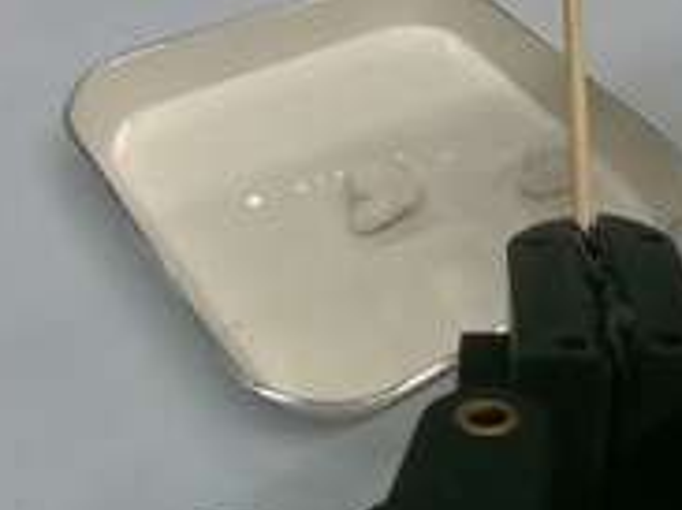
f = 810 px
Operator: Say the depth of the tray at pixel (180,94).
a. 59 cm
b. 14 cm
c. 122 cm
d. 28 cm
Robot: d
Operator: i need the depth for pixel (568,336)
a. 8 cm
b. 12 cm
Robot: a
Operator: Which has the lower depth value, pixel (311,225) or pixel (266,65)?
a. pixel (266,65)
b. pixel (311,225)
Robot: b
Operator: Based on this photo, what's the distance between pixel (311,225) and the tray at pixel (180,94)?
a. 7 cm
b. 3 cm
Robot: a
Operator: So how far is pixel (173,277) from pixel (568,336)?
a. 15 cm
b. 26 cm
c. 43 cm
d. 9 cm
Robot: a
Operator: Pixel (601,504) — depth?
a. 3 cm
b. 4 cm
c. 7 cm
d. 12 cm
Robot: c
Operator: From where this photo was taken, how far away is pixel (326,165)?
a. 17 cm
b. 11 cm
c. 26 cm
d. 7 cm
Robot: c
